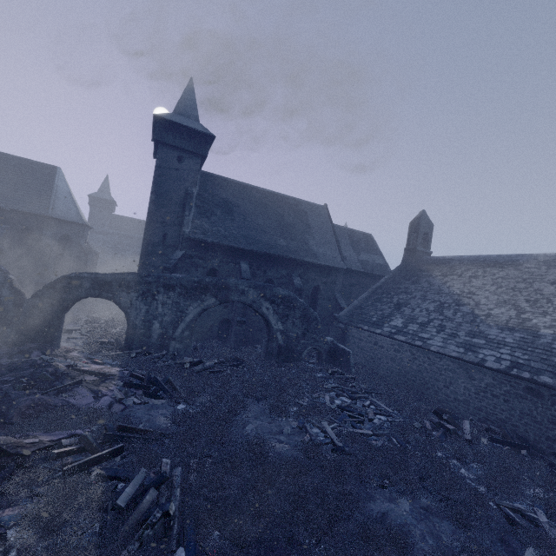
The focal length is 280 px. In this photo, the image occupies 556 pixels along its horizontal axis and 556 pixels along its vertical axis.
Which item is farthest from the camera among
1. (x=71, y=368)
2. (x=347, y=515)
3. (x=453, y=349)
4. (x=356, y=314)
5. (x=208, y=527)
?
(x=356, y=314)

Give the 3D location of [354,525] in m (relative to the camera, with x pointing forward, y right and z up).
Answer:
(5.80, 1.59, -5.16)

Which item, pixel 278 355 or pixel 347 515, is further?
pixel 278 355

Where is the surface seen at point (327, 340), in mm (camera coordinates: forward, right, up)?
(17969, 3173, -4071)

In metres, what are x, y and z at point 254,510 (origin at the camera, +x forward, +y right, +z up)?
(5.68, -0.49, -4.75)

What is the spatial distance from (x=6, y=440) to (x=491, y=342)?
17.4 metres

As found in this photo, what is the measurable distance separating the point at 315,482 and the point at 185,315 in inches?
414

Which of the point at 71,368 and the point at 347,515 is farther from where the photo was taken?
the point at 71,368

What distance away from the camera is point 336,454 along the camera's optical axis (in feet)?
27.2

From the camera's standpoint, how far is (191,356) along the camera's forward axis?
14828mm

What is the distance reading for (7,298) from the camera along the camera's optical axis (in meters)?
13.3

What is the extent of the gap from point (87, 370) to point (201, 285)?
633 centimetres

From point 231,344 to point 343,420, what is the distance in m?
10.3

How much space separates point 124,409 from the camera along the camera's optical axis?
9234mm

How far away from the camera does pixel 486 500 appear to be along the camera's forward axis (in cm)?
715

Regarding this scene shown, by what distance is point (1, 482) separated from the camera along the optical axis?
5.49 m

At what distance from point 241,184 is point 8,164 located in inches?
752

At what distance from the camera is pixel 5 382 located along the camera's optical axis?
354 inches

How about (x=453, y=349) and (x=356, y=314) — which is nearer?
(x=453, y=349)

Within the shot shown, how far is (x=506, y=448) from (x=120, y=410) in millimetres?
13849

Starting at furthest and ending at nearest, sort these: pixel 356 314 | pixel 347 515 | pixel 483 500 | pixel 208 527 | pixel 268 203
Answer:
pixel 268 203 → pixel 356 314 → pixel 483 500 → pixel 347 515 → pixel 208 527

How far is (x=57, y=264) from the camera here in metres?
23.7

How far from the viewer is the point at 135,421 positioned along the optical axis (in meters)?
8.30
